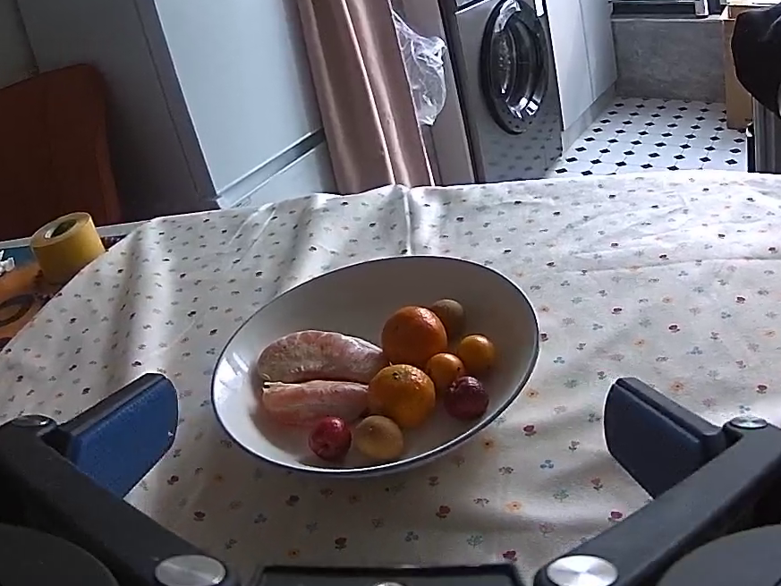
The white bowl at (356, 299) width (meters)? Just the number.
0.202
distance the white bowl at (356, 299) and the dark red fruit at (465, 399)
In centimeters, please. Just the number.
14.0
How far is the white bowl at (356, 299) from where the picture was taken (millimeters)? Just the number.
484
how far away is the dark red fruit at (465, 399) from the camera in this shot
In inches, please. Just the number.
14.5
